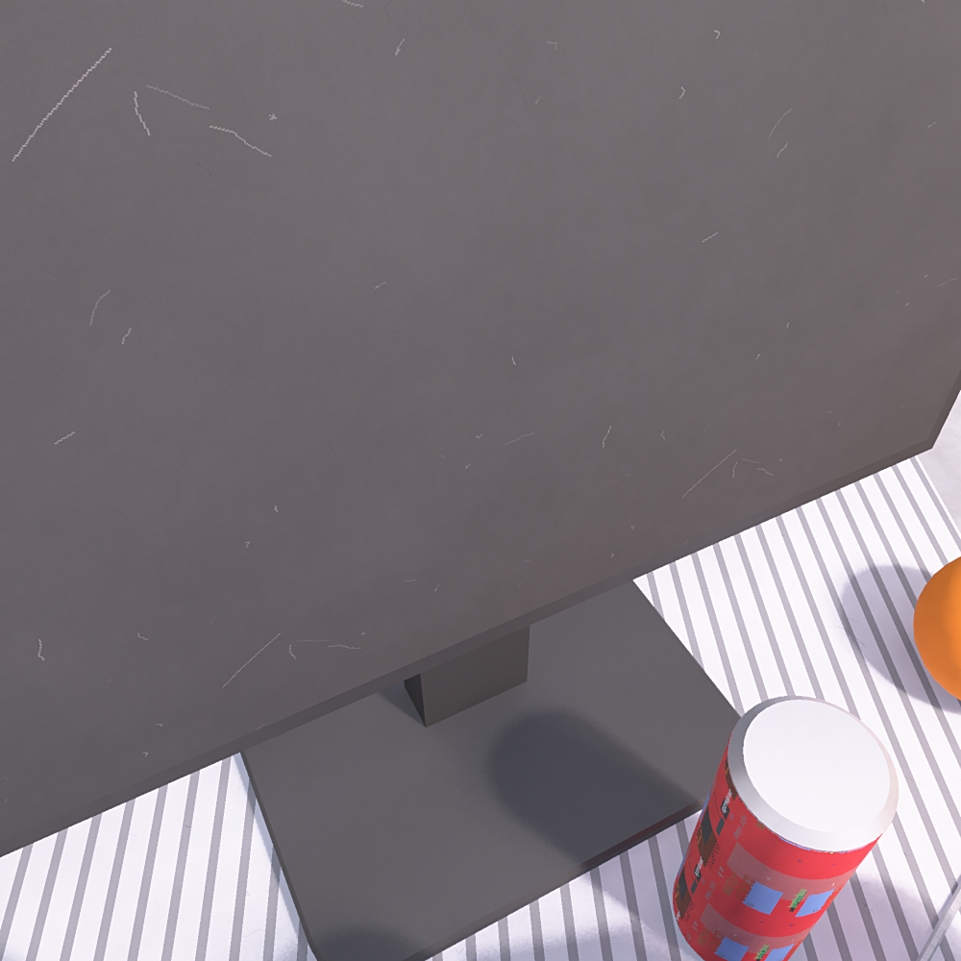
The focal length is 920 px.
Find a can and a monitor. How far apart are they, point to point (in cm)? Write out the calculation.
Can: at (782, 828), depth ≈ 28.0 cm
Monitor: at (436, 403), depth ≈ 28.3 cm
Gap in the image plane ≈ 16.7 cm
Depth gap = 28.3 − 28.0 = 0.3 cm
Distance = √(gap in the image plane² + depth gap²) = √(16.7² + 0.3²) = 16.7 cm
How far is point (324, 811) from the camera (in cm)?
41.0
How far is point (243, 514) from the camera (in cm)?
27.6
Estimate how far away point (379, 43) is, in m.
0.202
